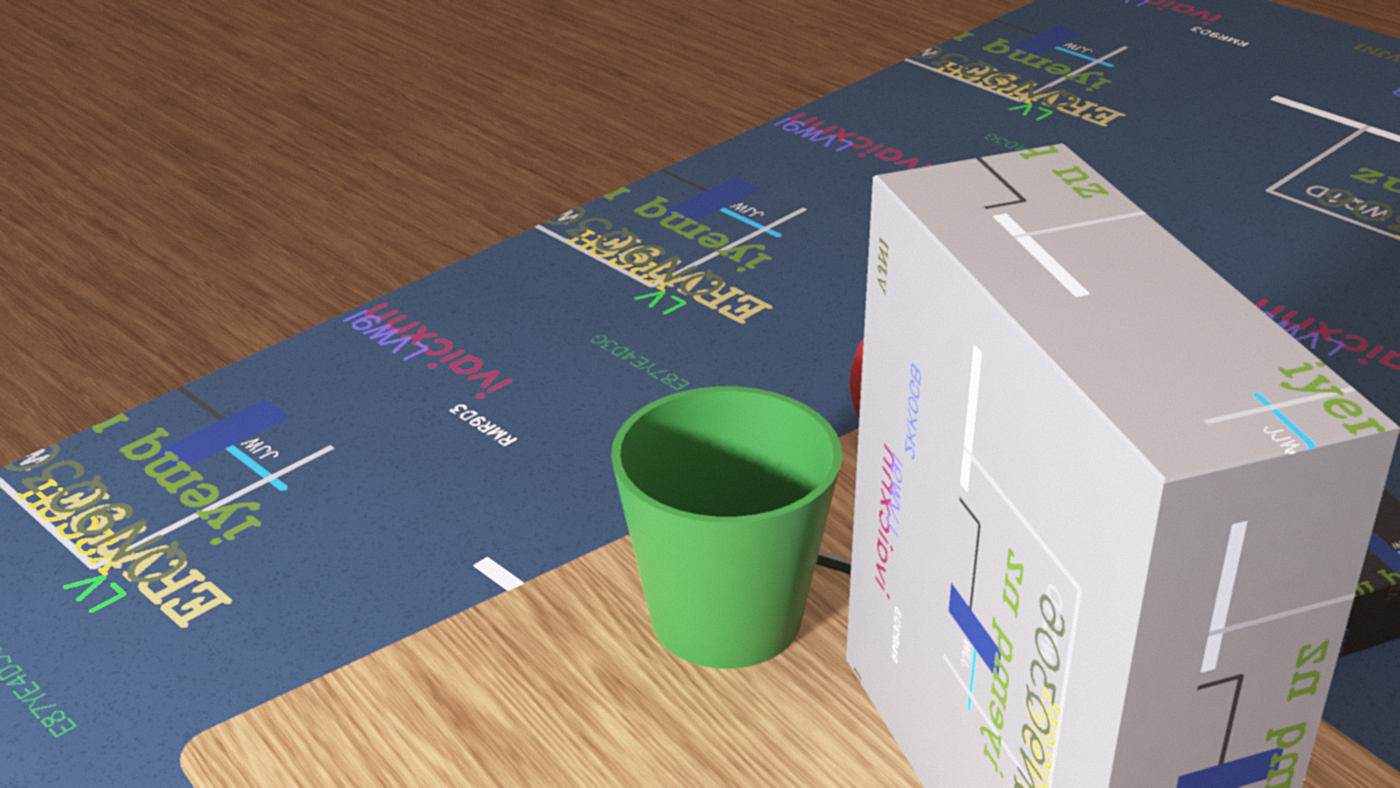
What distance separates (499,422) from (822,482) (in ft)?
0.682

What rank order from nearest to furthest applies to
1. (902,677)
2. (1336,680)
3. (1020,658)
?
(1020,658) → (902,677) → (1336,680)

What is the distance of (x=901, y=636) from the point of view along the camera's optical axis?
0.561 meters

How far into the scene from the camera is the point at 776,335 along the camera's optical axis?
2.625ft

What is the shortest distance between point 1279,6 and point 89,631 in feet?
2.791

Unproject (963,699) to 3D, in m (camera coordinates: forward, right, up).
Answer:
(0.521, 0.080, -0.092)

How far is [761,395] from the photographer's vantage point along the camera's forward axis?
62.4 cm

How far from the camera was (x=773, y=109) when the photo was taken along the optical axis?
102.00 inches

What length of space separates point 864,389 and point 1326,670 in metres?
0.168

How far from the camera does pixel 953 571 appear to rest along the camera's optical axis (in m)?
0.510

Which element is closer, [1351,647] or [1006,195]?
[1006,195]

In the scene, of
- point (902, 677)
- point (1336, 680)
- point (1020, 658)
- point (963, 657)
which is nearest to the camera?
point (1020, 658)

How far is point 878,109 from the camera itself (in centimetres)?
100.2

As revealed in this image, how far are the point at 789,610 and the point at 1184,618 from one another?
0.212 m

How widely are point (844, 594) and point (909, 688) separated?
3.51 inches

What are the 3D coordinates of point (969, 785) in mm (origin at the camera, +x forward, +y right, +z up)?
(530, 83, -120)

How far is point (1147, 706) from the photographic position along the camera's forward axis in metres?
0.428

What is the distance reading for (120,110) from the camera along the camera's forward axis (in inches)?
102.48

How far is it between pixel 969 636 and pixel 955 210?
12.5 centimetres

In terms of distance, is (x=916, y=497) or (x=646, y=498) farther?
(x=646, y=498)

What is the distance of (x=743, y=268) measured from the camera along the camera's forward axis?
85.1 cm

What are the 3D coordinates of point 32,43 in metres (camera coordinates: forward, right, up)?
(2.818, -1.091, 0.573)
